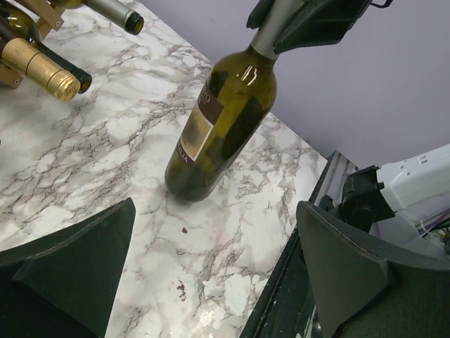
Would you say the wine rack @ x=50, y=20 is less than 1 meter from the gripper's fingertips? Yes
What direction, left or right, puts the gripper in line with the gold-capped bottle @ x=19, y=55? My answer: left.
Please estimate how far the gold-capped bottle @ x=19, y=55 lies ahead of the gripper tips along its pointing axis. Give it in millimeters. Around 166 millimeters forward.
